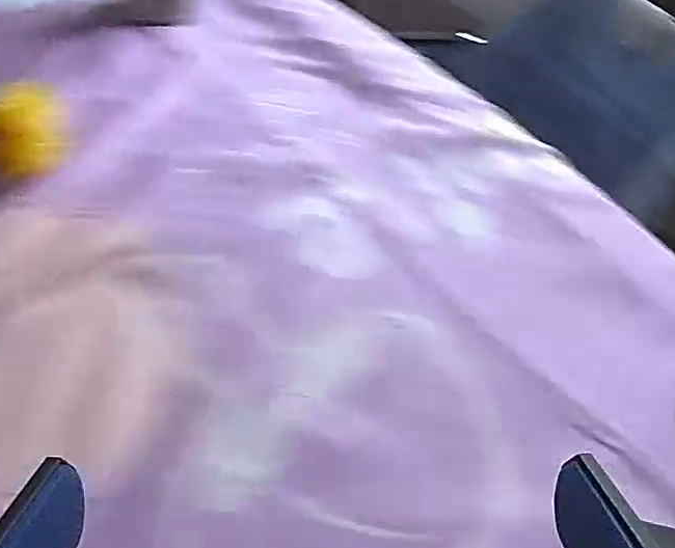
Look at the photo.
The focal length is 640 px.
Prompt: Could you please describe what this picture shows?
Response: A blurry close view shows a light purple cloth spread over a surface, with a yellow object and a pinkish-beige shape at the left and two dark blue gripper tips at the bottom.

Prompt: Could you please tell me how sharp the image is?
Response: Quite blurry, with motion blur.

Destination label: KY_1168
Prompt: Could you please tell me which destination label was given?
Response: The destination label is KY_1168.

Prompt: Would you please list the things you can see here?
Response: A light purple cloth, a yellow object, a pinkish-beige shape, a dark blue area and two gripper tips.

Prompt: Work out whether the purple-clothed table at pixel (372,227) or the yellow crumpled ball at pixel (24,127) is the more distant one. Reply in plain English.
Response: I think the purple-clothed table.

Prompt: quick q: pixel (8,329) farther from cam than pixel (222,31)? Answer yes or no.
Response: No.

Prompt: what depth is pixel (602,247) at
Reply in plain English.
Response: Roughly 374 mm from the viewpoint.

